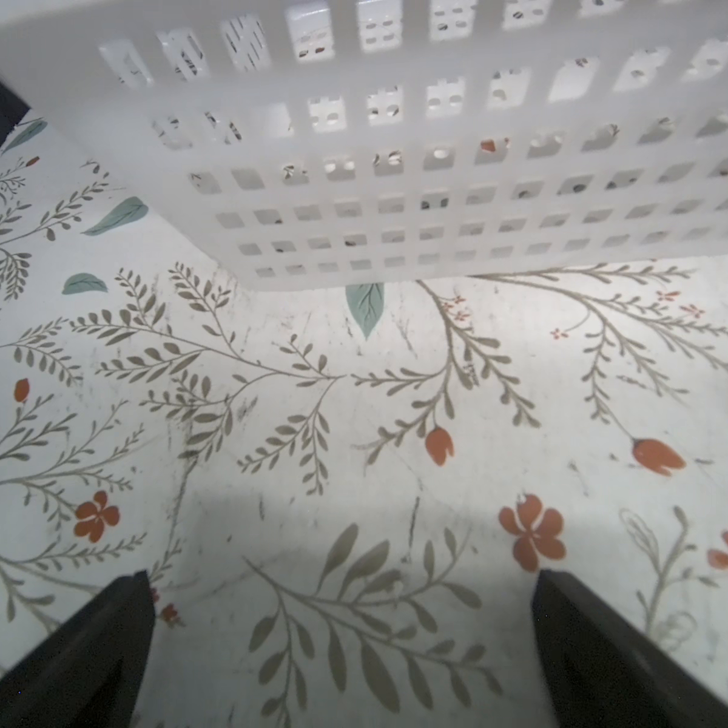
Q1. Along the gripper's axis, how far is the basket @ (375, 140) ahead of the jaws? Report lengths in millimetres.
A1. 40 millimetres.

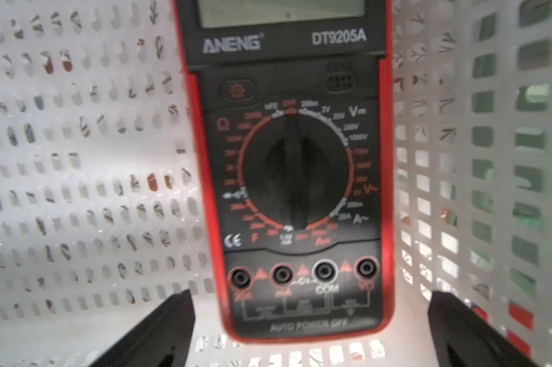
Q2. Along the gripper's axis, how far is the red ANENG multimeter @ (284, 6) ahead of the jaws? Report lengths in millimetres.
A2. 46 millimetres.

